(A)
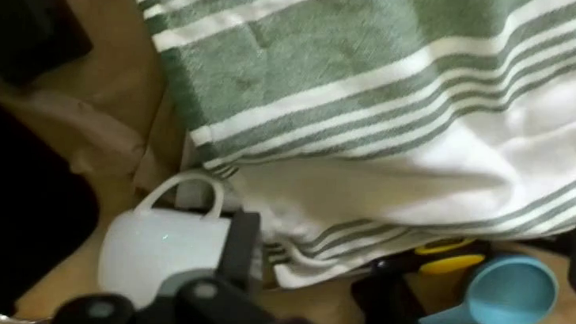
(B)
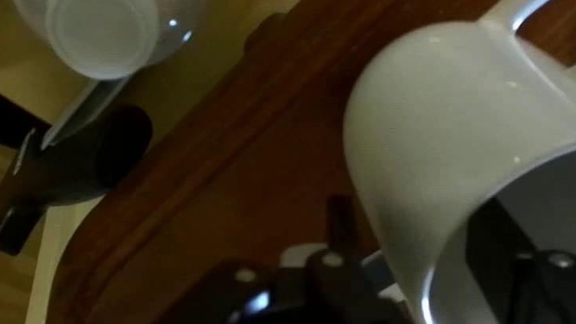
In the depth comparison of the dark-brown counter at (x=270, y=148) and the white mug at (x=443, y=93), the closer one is the white mug.
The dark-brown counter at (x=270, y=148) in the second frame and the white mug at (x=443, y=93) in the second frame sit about 8 cm from each other.
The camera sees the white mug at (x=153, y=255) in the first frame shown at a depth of 41 cm.
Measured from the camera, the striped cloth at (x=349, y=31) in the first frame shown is 38 cm away.
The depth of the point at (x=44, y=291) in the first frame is 51 cm.
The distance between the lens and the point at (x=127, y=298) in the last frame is 26 cm.
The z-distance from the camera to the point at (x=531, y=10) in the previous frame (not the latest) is 38 cm.
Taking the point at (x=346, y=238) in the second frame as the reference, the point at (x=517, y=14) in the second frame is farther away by 5 cm.
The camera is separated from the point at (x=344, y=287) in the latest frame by 11 cm.
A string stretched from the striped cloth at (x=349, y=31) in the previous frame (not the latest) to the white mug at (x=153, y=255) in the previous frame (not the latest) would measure 20 cm.
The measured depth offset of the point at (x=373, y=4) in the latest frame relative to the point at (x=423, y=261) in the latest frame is 6 cm.
